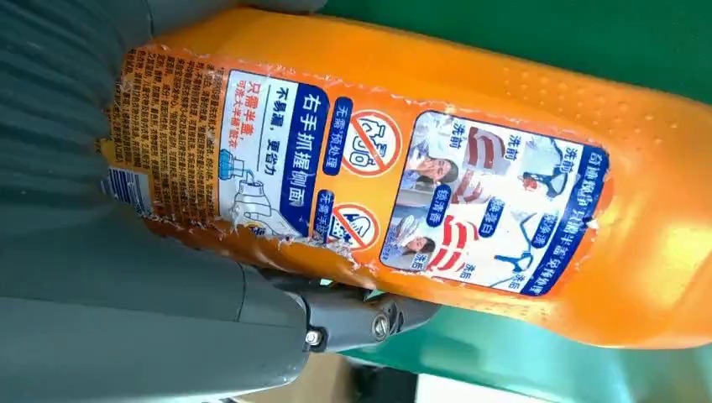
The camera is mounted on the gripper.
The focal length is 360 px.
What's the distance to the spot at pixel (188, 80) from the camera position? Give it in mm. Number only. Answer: 93
